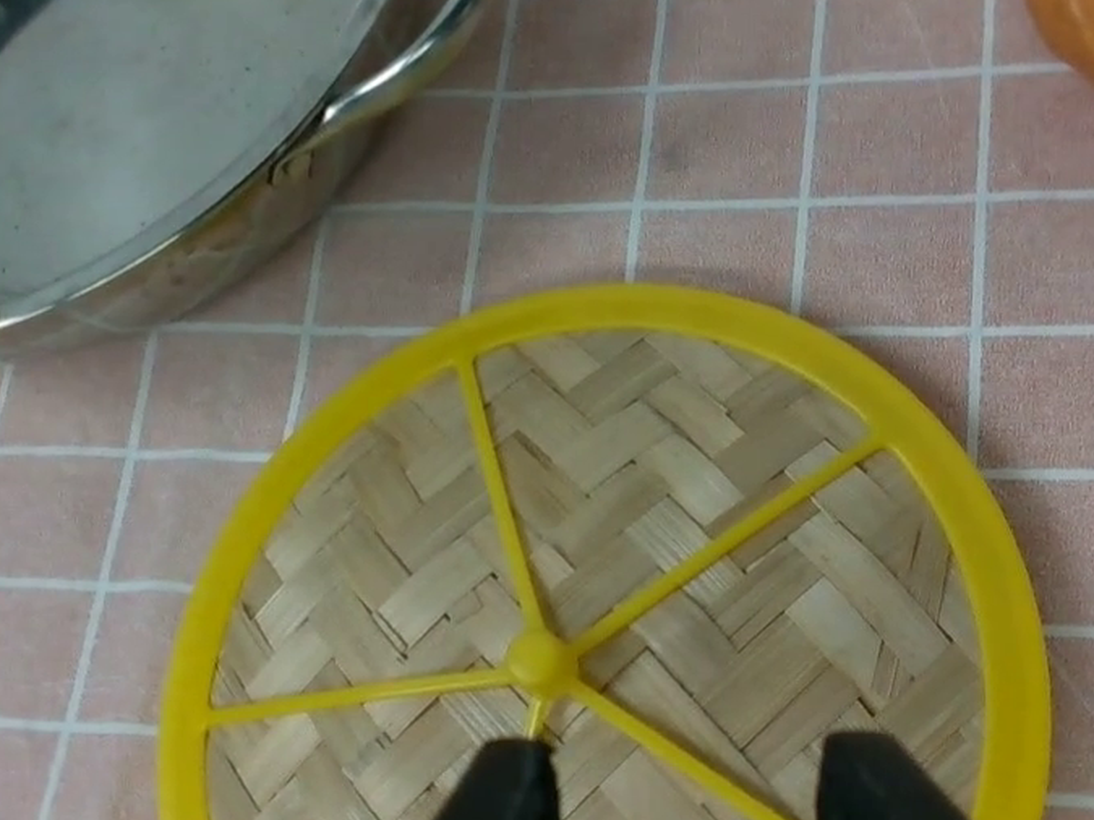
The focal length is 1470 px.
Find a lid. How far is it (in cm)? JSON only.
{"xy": [618, 535], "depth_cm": 36.2}
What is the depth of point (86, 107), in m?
0.486
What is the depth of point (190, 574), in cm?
41.5
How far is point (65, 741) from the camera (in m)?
0.407
